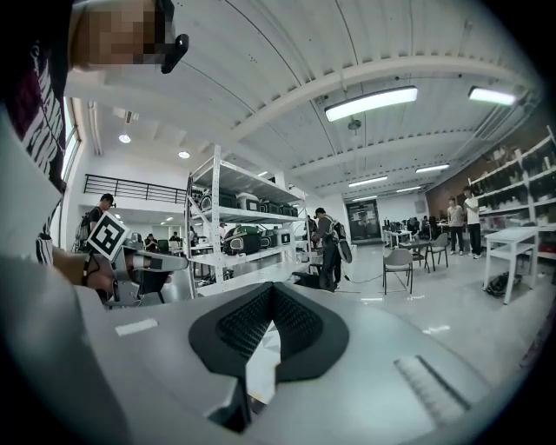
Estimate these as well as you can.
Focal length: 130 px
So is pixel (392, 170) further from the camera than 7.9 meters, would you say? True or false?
False.
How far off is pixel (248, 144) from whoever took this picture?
The z-distance from the camera to pixel (248, 144) is 2.11 meters.
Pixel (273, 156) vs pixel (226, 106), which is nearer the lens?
Looking at pixel (273, 156) and pixel (226, 106), what sits nearer the lens is pixel (226, 106).
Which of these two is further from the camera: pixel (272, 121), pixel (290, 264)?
Comparing pixel (272, 121) with pixel (290, 264), the object at greater depth is pixel (290, 264).
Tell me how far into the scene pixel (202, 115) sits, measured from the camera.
The distance from the camera to pixel (202, 115) comes out to 1.38 meters.
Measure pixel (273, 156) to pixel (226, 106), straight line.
distance from pixel (273, 156) to pixel (226, 106) is roughly 1.49 meters
